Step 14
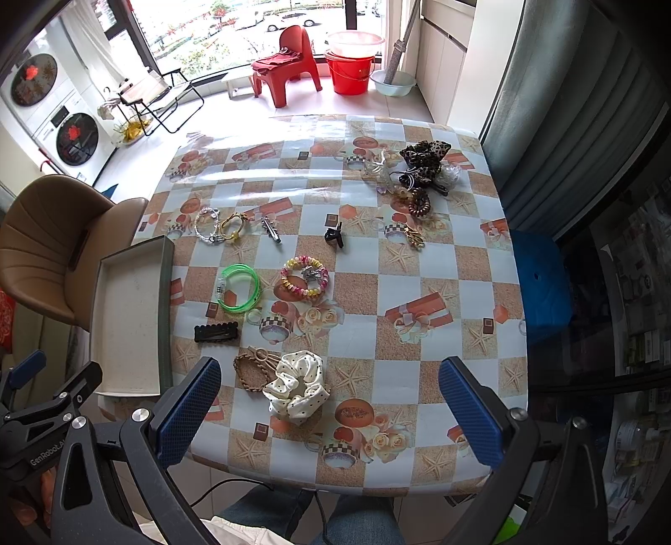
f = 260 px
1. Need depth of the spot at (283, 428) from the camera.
31.9 centimeters
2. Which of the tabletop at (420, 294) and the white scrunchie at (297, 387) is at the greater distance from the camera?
the tabletop
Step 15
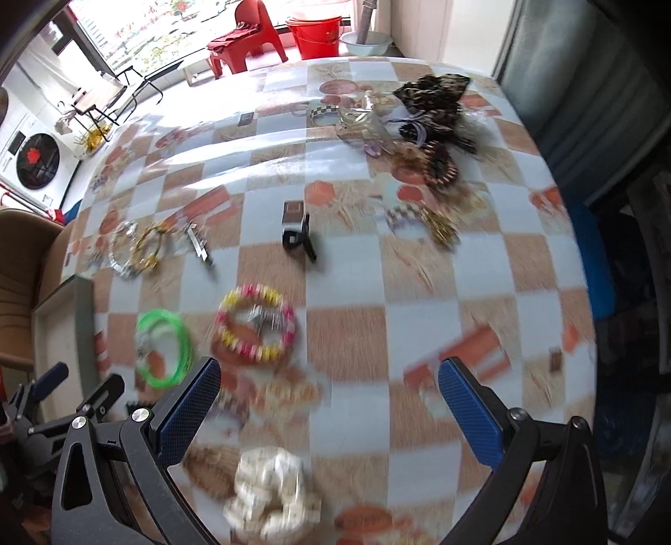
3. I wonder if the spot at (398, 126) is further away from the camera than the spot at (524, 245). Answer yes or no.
yes
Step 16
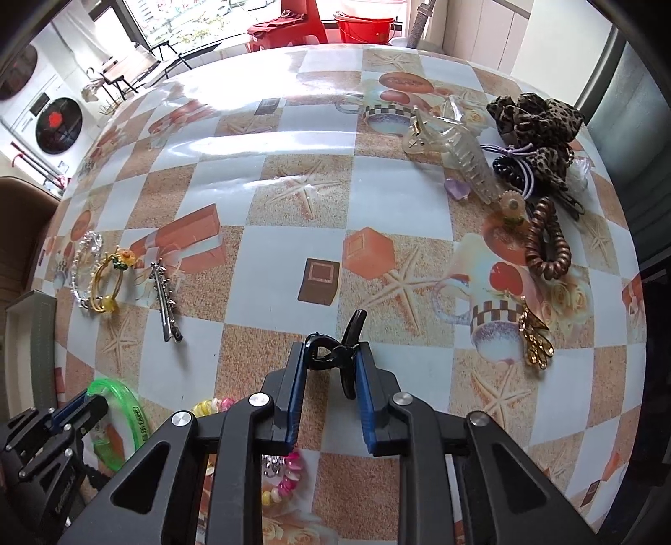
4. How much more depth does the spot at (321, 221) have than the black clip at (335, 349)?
4.0 centimeters
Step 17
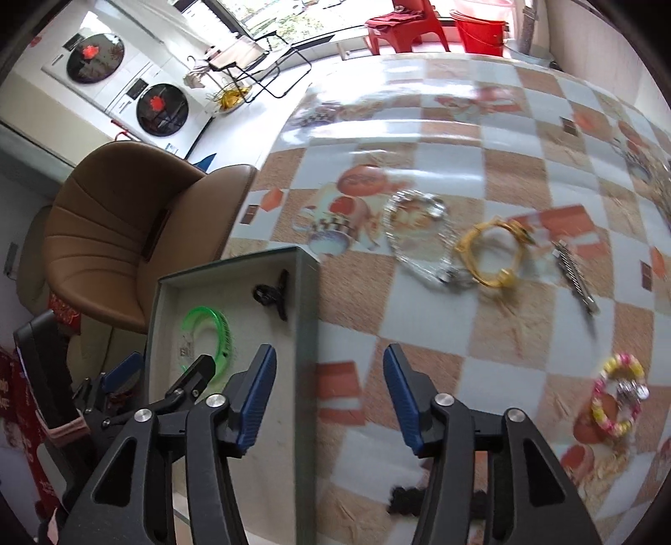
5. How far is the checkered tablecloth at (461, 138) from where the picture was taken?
20.1 centimeters
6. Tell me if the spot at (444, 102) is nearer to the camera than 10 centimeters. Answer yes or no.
no
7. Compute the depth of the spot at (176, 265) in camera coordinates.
53.8 centimeters
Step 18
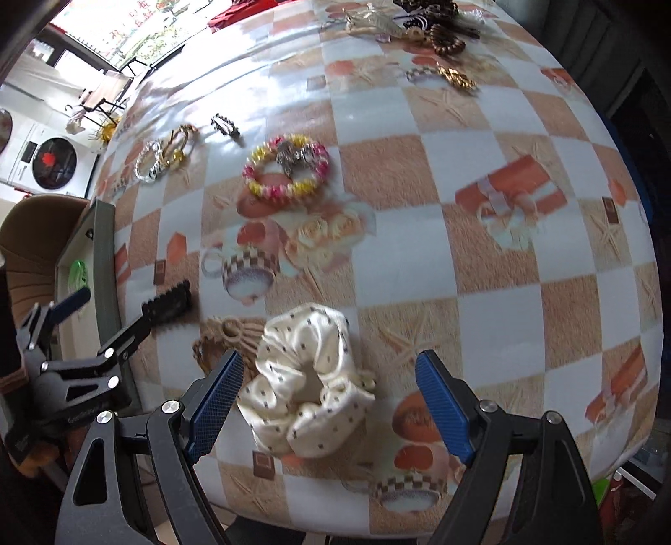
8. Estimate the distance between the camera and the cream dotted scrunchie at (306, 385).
15.1 centimeters
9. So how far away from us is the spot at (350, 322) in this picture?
16.9 centimeters
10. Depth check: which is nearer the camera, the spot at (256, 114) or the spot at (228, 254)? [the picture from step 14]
the spot at (228, 254)
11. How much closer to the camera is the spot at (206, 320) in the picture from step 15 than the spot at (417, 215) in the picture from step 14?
18.8 centimeters
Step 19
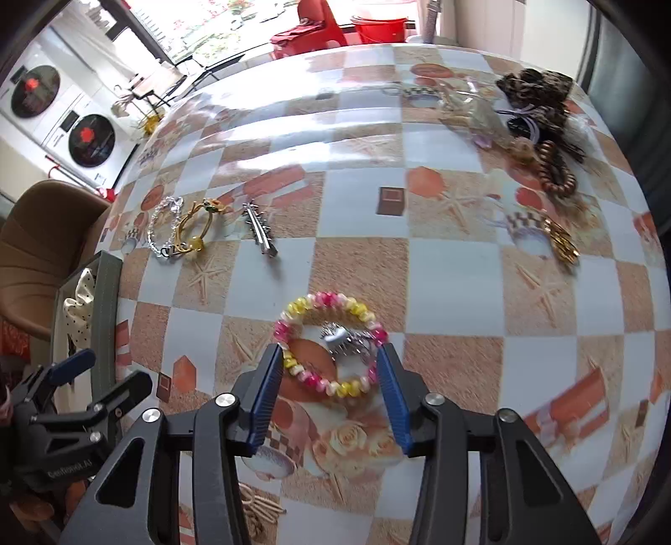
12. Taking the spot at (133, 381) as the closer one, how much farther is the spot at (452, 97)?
4.7 centimeters
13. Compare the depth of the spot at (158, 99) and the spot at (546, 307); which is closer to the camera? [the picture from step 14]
the spot at (546, 307)
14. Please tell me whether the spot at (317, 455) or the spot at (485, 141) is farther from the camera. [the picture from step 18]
the spot at (485, 141)
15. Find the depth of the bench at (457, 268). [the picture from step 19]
15.5 centimeters
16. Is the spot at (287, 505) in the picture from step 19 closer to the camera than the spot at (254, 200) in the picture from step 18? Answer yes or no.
yes
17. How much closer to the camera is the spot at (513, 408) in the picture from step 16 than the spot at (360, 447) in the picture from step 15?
7.3 centimeters
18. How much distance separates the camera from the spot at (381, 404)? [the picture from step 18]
15.6 centimeters
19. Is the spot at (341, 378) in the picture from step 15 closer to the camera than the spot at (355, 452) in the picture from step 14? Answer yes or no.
yes
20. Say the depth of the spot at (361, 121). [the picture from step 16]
17.8 centimeters
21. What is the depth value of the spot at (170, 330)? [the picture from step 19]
20.0 centimeters
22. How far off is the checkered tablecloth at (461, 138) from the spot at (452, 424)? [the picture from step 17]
25.1 centimeters
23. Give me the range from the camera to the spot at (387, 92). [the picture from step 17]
25.6 centimeters
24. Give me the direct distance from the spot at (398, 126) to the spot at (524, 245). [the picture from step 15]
19.7 centimeters
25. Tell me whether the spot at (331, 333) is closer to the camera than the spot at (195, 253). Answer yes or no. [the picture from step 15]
yes
